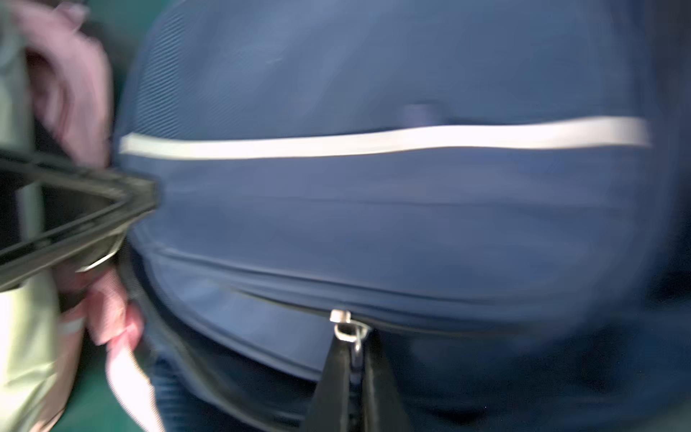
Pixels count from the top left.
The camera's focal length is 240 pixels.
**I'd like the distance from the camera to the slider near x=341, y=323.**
9.1 cm.

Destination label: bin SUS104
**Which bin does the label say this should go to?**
The label says it should go to bin SUS104.

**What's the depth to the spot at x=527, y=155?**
7.8 cm.

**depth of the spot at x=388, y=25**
10.3 cm.

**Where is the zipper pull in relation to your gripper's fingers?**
The zipper pull is at the tips of the gripper's fingers.

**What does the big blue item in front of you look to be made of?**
It looks like it is made of woven synthetic fabric.

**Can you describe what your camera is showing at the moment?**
A dark blue bag or pouch with a white stripe fills most of the view, and the tips of a dark gripper are at a small metal zipper pull at the bottom. On the left there is another dark, angular object in front of some pink and pale items. The picture is rather blurry, and the background at the left is green.

